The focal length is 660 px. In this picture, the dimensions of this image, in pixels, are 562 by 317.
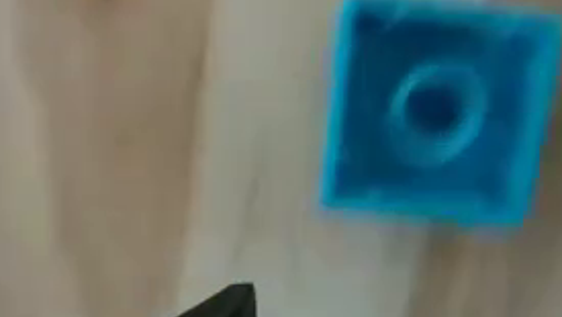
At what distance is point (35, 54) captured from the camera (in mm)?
119

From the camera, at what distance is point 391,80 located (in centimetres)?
9.5

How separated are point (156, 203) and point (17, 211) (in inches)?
0.97

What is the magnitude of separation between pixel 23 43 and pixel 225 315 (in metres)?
0.060

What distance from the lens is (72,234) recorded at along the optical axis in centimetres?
12.7

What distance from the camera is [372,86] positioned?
0.095 m

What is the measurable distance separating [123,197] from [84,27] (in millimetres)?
30

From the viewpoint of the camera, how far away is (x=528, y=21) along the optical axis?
0.296ft

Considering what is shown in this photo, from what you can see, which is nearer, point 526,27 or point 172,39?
point 526,27

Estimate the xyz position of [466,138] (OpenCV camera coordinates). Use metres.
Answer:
(0.027, -0.003, 0.094)

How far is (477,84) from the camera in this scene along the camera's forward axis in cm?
9.3

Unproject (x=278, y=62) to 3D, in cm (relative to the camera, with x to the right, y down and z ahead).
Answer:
(0.0, -1.6, 11.6)

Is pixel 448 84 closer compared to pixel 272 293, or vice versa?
pixel 448 84

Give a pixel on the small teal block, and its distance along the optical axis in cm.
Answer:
[442,109], 9.6 cm

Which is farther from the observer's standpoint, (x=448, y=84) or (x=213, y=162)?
(x=213, y=162)

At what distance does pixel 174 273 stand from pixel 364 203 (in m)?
0.046

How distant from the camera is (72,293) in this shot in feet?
0.426

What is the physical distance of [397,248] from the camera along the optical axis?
0.404ft
